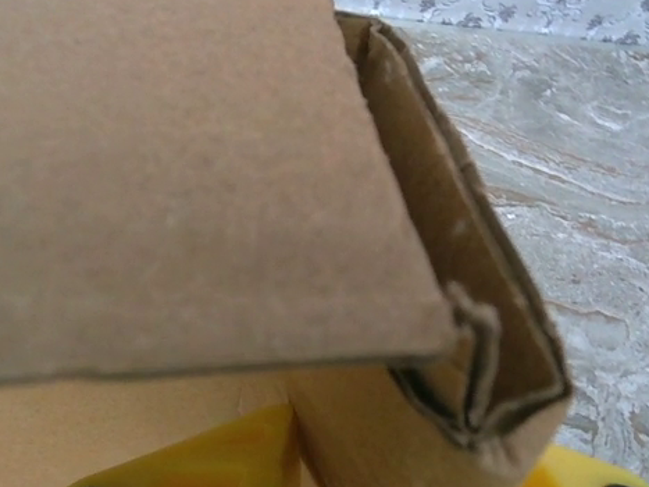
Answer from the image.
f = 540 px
Operator: Tell me how far into the scene the paper box at <150, 169> sits, measured from the camera. [millimetres]
Robot: approx. 58 mm
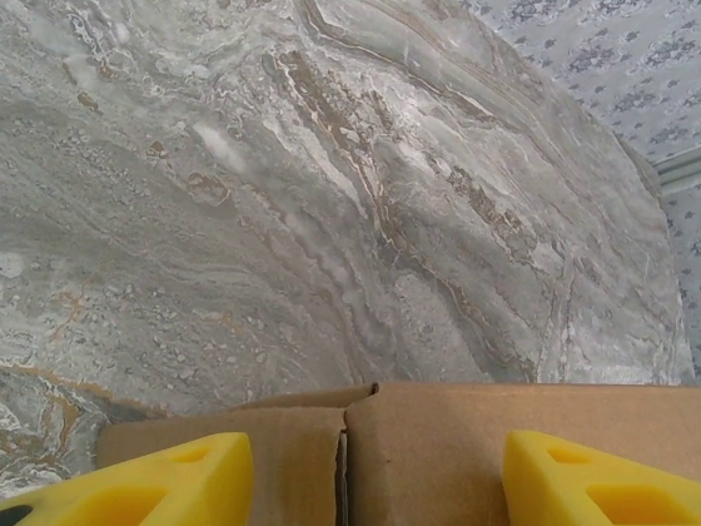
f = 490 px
Operator: Tell me how far into the scene the cardboard at <462, 475> sits, measured from the camera. [millimetres]
Robot: approx. 97 mm
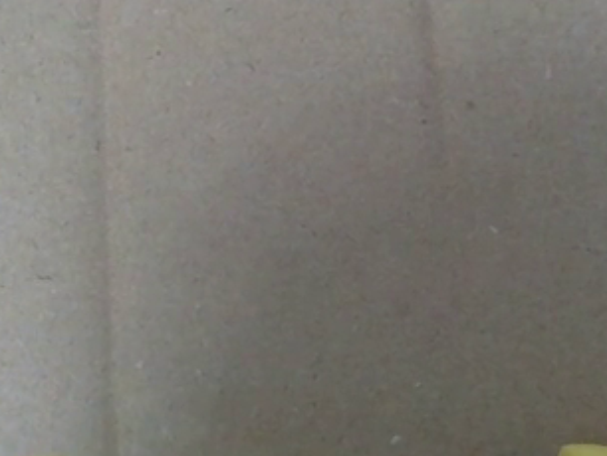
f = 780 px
Operator: Tell me how far into the scene the paper box at <264, 115> sits, measured from the camera. [millimetres]
Robot: approx. 114 mm
